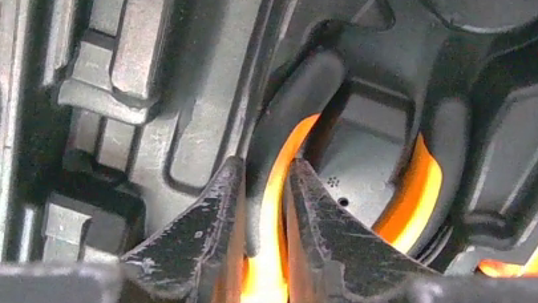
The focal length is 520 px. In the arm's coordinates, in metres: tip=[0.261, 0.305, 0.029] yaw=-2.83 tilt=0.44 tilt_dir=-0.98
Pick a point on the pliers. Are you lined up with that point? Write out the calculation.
Pliers: at (423, 185)
Going straight down, the gripper lands at: (265, 166)
Gap right in the picture ≈ 0.044 m
Gap up in the picture ≈ 0.000 m
Picture right, in the arm's axes = (cos(yaw), sin(yaw)) = (cos(-2.83), sin(-2.83)) = (-0.952, -0.307)
Picture up, in the arm's axes = (-sin(yaw), cos(yaw)) = (0.307, -0.952)
Move = gap right × picture right + gap up × picture up = 0.044 × (-0.952, -0.307) + 0.000 × (0.307, -0.952) = (-0.042, -0.014) m
New position = tip + move = (0.261, 0.305) + (-0.042, -0.014) = (0.219, 0.291) m
Length of the move = √((-0.042)² + (-0.014)²) = 0.044 m
Lined up (within 0.02 m)? 0.044 ≥ 0.02, so no
